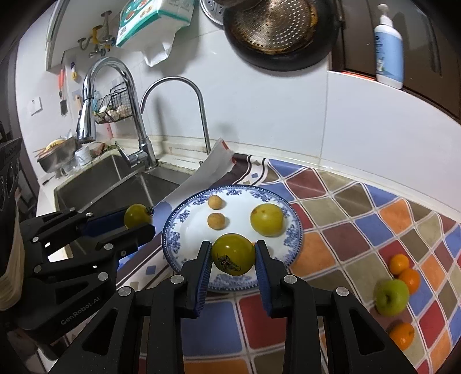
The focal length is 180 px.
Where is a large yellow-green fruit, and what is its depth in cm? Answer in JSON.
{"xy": [232, 252], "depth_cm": 10.6}
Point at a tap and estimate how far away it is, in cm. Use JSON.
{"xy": [88, 131], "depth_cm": 24.4}
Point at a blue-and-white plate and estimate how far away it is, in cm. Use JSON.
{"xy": [186, 227], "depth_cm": 28.6}
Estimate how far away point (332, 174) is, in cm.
31.7
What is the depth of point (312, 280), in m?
0.197
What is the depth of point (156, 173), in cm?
51.2
